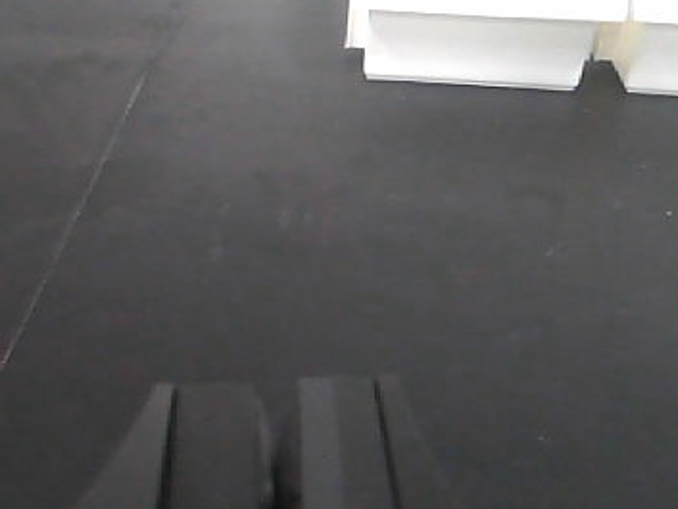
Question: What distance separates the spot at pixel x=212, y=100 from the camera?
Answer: Around 54.7 cm.

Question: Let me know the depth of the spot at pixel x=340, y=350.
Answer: Around 36.9 cm.

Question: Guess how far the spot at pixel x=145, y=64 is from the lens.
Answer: Around 58.6 cm.

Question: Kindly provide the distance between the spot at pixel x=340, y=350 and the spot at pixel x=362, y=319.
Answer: Around 2.1 cm.

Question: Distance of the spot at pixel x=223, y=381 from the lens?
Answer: Around 35.0 cm.

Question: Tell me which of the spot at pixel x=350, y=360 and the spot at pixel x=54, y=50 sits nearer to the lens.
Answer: The spot at pixel x=350, y=360.

